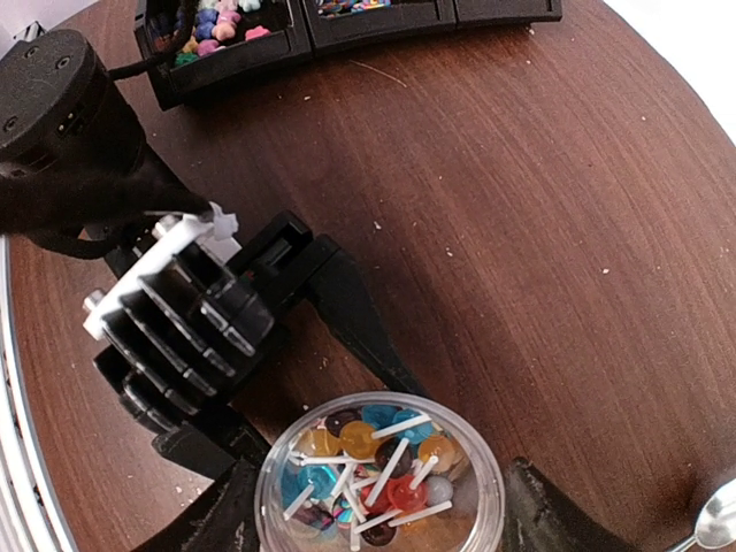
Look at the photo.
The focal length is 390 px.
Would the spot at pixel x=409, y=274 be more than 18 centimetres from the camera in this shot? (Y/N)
Y
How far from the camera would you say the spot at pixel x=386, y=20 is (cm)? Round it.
approx. 26 centimetres
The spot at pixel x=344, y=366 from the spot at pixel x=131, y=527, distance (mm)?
approx. 177 millimetres
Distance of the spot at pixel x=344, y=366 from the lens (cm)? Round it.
approx. 21 centimetres
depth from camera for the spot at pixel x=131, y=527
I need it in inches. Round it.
approx. 7 inches
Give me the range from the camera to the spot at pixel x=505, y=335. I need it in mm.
approx. 221 millimetres
